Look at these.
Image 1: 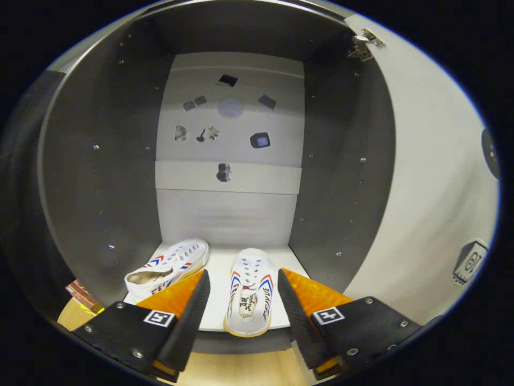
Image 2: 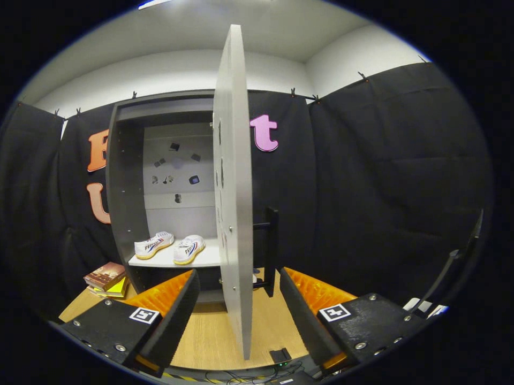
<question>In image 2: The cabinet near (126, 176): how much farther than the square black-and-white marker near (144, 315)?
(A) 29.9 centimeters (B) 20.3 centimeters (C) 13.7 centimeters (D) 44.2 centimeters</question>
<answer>(D)</answer>
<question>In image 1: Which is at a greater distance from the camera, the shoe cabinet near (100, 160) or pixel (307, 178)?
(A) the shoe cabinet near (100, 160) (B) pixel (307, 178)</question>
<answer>(B)</answer>
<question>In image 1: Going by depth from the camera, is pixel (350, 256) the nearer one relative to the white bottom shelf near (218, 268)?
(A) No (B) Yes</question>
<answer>(B)</answer>
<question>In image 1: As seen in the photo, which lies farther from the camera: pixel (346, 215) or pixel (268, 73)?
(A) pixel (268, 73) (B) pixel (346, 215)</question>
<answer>(A)</answer>
